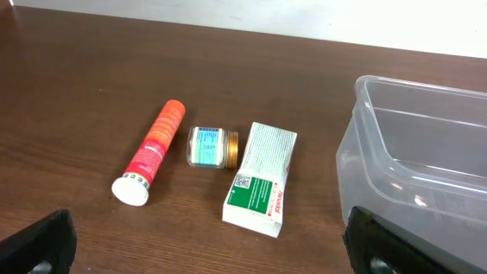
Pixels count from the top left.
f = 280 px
Q: Which of the two, the green-and-white box or the small jar, is further from the camera?
A: the small jar
Q: To pick up the small jar, how wide is it across? No need to be exact.
A: approximately 5 centimeters
